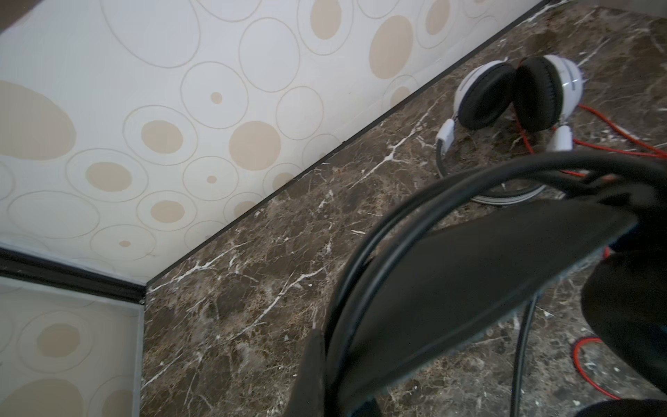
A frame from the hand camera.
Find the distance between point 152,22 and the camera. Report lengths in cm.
30.7 centimeters
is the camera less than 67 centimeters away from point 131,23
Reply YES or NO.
YES
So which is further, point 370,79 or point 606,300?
Point 370,79
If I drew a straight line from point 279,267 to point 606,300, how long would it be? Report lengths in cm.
40.3 centimeters
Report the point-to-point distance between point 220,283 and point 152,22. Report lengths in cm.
40.5 centimeters
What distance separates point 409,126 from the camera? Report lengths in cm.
48.6 centimeters
